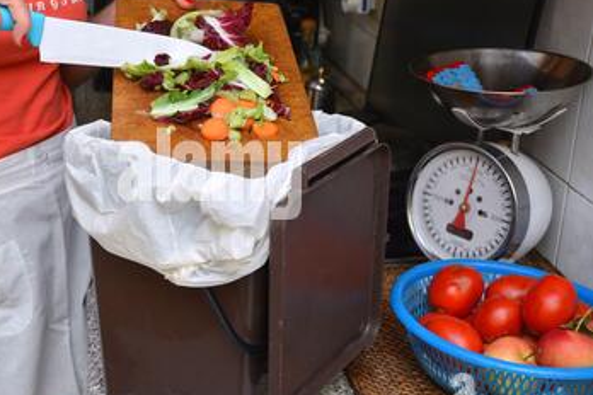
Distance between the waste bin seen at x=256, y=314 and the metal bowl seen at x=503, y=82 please Around 0.56 m
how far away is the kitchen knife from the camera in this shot Around 1.45 m
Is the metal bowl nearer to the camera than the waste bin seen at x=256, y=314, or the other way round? The waste bin
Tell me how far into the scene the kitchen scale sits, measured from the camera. Around 1.55 m
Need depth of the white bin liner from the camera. Around 1.22 m
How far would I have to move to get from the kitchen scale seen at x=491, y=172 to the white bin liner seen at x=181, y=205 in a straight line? Around 0.48 m
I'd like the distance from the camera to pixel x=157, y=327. Around 1.32 m
